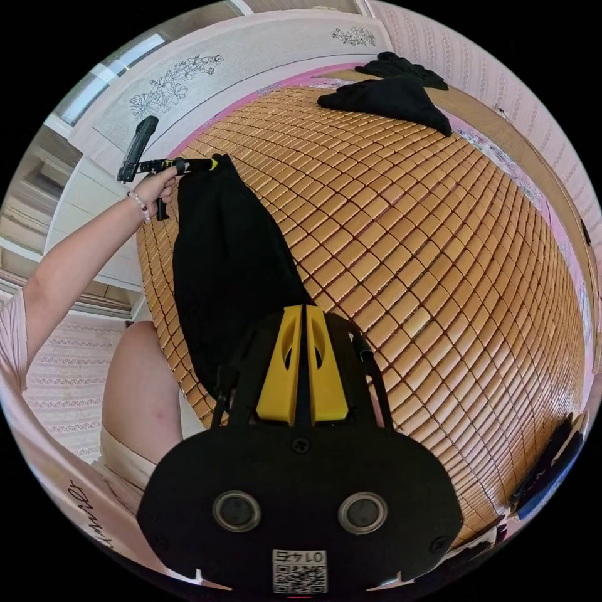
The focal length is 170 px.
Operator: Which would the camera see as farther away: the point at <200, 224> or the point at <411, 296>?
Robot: The point at <200, 224>.
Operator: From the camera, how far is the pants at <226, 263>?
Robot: Around 0.239m.
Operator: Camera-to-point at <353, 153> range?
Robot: Around 0.236m.
